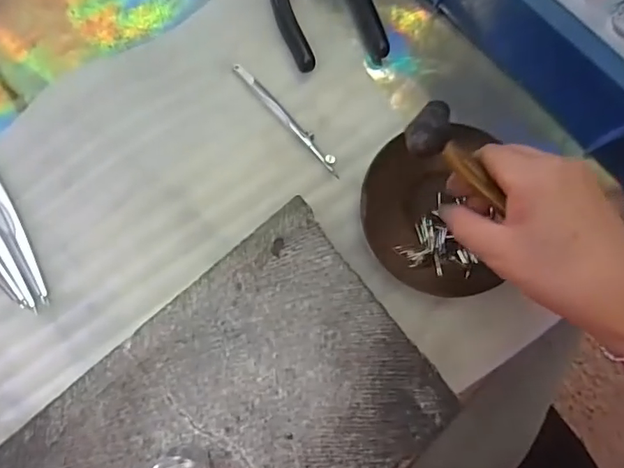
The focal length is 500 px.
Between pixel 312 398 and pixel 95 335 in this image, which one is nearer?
pixel 312 398

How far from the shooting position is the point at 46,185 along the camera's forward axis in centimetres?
32.7

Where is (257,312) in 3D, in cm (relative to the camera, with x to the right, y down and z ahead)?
(-3.1, 4.4, 27.9)

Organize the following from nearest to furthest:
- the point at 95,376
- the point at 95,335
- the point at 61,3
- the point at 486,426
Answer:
the point at 95,376
the point at 95,335
the point at 61,3
the point at 486,426

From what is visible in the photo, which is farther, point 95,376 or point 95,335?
point 95,335

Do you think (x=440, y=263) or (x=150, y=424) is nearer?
(x=150, y=424)

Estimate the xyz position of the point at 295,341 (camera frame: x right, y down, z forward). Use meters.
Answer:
(-0.010, 0.060, 0.280)

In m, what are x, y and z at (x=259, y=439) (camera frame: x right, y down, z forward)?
(-0.029, 0.112, 0.270)

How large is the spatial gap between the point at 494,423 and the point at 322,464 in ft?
0.636

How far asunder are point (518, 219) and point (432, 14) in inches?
7.34

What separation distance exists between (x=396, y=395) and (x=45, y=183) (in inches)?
10.29

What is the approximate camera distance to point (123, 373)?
26.7cm

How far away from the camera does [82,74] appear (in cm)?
34.5

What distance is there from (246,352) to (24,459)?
0.425ft

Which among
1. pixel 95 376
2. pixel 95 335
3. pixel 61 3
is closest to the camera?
pixel 95 376

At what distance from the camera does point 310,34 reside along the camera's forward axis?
37.3 cm

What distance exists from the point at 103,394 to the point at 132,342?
3.1cm

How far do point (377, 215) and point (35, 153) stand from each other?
236mm

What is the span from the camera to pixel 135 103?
0.342 m

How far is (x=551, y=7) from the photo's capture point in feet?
0.984

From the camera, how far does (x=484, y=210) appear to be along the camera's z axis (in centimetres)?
32.6

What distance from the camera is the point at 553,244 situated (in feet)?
0.872

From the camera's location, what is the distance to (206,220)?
0.337 metres
